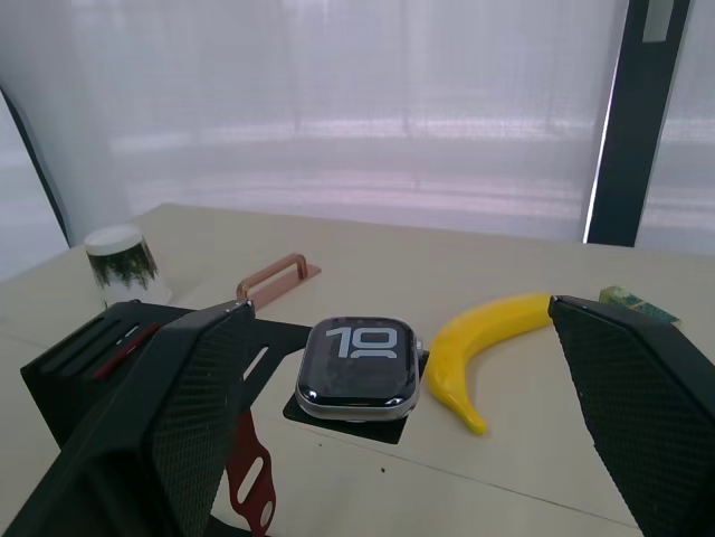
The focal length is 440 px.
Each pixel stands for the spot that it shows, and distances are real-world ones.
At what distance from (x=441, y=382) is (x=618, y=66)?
509mm

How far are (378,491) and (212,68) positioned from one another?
0.803 meters

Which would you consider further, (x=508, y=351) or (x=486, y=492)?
(x=508, y=351)

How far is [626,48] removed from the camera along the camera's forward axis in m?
0.570

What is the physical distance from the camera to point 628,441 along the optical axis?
3.01 inches

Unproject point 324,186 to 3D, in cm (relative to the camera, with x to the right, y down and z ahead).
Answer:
(-6.3, -15.2, 86.3)

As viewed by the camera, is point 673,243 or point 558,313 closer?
point 558,313

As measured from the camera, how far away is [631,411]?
0.245ft

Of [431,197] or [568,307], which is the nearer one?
[568,307]

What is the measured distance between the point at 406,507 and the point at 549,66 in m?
0.614

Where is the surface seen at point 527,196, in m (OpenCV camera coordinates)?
(0.282, -0.113, 0.730)

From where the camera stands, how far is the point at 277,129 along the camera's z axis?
843 mm

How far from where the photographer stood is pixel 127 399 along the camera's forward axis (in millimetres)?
61

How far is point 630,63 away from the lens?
22.62 inches

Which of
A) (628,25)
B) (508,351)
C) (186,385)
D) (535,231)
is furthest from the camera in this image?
(535,231)

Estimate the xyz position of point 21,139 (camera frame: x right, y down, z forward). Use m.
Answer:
(-0.827, -0.309, 1.086)

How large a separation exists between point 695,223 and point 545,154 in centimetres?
23.2

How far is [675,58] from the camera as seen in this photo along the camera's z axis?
1.817ft

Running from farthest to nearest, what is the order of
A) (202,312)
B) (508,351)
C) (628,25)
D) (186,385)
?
(628,25), (508,351), (202,312), (186,385)

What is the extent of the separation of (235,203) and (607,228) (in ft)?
2.347

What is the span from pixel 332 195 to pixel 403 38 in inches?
12.06

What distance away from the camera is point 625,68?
1.899ft

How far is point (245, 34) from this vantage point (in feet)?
2.540
